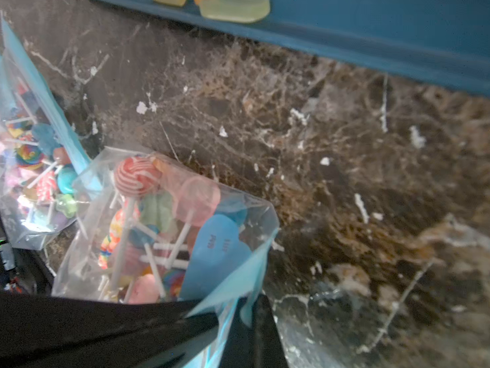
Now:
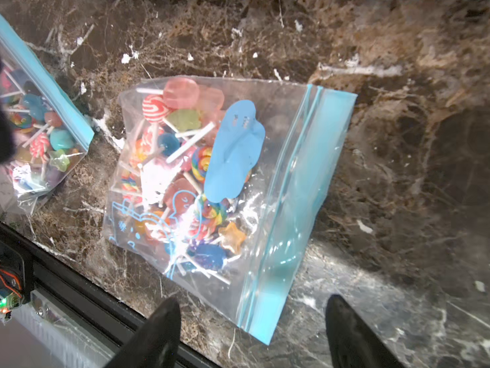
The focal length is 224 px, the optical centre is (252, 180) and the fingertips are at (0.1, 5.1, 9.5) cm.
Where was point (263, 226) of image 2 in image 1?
out of view
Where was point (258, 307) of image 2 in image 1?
out of view
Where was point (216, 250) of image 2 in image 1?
out of view
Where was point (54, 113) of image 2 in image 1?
[63, 150]
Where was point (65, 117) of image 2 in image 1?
[73, 160]
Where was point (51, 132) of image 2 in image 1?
[59, 172]
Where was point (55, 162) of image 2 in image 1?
[61, 207]
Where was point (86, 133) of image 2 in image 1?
[94, 186]
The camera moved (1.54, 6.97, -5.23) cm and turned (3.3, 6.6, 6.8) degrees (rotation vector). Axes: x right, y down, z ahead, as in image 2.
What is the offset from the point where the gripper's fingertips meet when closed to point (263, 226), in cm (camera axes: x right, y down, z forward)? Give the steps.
In image 1: out of view, so can't triangulate
Estimated depth ≈ 12.1 cm
Right of the camera ≈ 0.6 cm
Down from the camera ≈ 2.3 cm
Offset = (right, down, depth) - fingertips = (0.6, 2.3, 12.1) - (0.1, 5.1, 9.5) = (0.5, -2.8, 2.6) cm
Would closing now pinch that exact spot? no
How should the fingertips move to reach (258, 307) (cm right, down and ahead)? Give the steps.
In image 1: out of view, so can't triangulate
Estimated depth ≈ 13.3 cm
Right of the camera ≈ 0.4 cm
Down from the camera ≈ 7.0 cm
Offset = (right, down, depth) - fingertips = (0.4, 7.0, 13.3) - (0.1, 5.1, 9.5) = (0.3, 1.9, 3.8) cm
Would closing now pinch that exact spot? no
